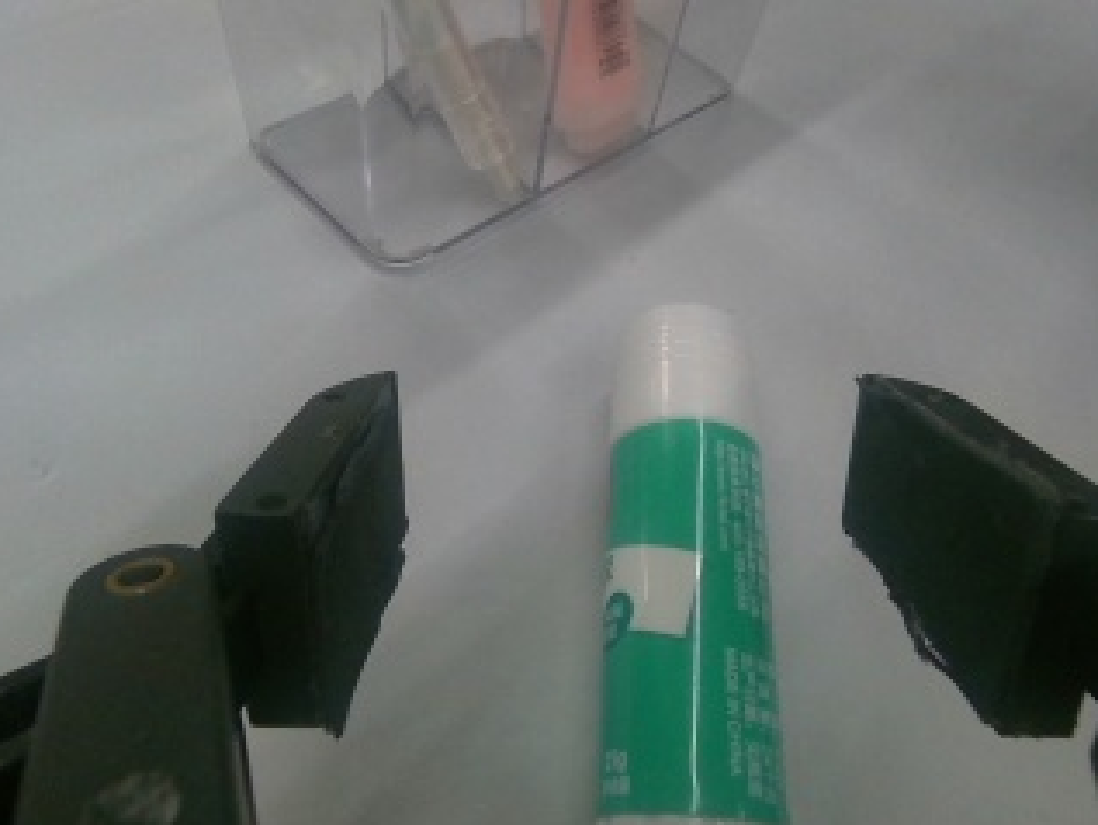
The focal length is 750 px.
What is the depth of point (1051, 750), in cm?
12.2
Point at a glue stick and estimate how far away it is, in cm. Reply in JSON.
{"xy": [691, 573], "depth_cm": 10.6}
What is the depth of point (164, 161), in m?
0.175
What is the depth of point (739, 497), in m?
0.114
